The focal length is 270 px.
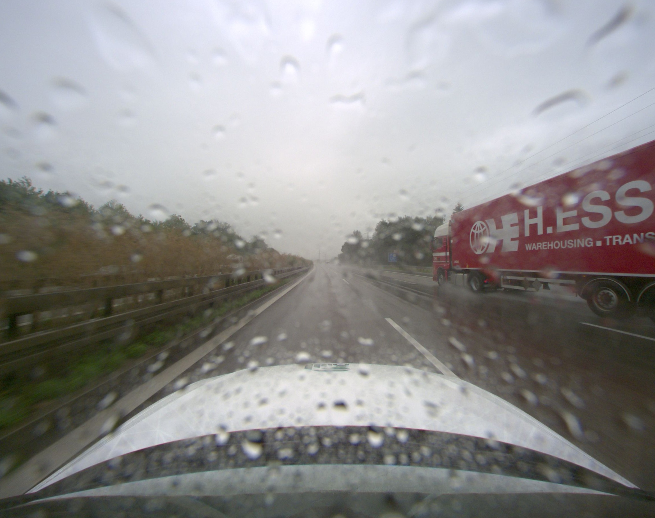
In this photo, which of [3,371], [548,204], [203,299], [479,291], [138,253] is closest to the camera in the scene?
[3,371]

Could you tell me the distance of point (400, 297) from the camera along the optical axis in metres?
62.6

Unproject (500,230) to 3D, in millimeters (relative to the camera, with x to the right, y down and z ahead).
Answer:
(6871, -1118, 10971)

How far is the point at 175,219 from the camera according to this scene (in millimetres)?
77259

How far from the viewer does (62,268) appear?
4.36 m

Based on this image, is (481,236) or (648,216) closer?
(648,216)

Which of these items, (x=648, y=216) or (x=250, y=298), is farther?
(x=250, y=298)

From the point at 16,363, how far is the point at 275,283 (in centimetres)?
1256

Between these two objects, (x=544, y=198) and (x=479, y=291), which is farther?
(x=479, y=291)

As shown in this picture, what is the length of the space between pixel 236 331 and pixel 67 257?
3.30 meters

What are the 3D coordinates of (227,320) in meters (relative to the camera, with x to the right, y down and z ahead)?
(-2.62, 1.58, 7.07)

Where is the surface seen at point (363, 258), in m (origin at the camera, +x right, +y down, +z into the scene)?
(8.42, -0.10, 64.12)

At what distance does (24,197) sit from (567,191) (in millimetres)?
44592

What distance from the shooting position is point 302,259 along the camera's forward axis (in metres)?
45.4

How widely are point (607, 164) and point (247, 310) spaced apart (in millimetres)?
10359

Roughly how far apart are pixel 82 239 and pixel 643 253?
11344mm

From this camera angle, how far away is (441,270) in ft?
53.6

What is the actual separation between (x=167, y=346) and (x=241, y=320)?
8.09ft

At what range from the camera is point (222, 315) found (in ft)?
23.4

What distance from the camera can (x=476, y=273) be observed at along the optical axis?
12757mm

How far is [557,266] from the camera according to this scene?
836 cm

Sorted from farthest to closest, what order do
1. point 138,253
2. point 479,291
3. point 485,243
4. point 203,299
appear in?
point 485,243
point 479,291
point 203,299
point 138,253

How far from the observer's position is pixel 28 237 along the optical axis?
3851mm
